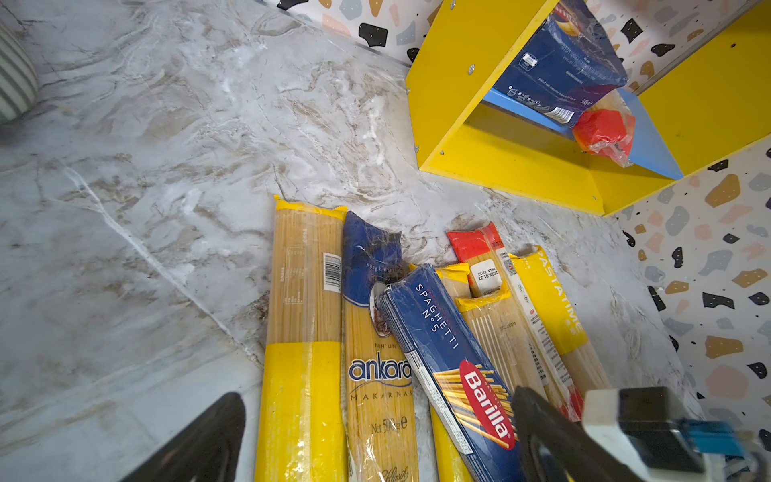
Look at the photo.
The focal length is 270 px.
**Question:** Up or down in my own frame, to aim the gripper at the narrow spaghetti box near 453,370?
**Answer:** down

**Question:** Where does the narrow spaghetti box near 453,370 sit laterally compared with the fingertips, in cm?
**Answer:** right 7.3cm

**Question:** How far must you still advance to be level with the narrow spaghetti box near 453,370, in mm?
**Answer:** 124mm

